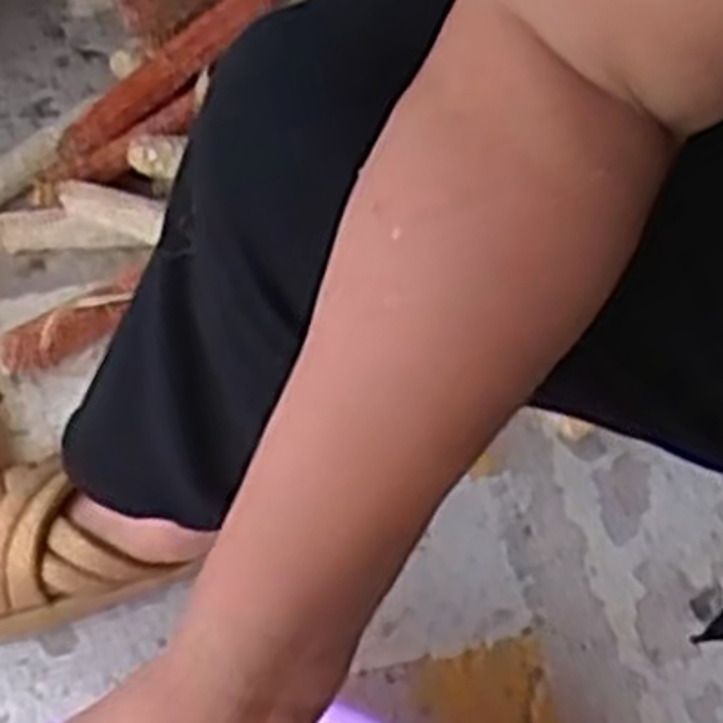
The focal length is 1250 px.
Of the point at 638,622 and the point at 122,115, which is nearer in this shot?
the point at 638,622

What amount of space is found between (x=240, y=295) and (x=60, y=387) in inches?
17.30

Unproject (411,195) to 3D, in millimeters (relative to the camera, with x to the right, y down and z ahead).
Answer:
(14, -46, 349)

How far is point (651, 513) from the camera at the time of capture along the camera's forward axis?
32.81 inches

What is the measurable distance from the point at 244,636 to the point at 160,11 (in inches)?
28.82

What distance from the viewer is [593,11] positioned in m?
0.331

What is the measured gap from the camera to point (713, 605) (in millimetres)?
807

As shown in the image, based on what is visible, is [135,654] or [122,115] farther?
[122,115]

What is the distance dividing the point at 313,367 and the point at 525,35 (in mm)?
110

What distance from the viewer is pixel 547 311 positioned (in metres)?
0.357

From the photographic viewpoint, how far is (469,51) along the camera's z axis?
0.350 metres

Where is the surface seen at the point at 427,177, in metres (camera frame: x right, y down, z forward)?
(0.019, -0.051, 0.348)

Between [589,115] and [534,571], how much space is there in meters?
0.521

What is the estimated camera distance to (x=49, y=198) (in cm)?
91.0

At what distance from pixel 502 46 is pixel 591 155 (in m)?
0.039

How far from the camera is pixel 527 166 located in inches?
13.45

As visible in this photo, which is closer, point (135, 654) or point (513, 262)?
point (513, 262)

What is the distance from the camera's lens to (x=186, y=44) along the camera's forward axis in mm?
935

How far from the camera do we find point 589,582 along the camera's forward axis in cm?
81.4

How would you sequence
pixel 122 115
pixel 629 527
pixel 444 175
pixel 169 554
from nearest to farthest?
pixel 444 175, pixel 169 554, pixel 629 527, pixel 122 115

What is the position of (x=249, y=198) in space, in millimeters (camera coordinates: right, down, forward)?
(-38, -55, 428)

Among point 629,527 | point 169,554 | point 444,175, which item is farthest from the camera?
point 629,527

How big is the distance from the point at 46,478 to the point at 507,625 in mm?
305
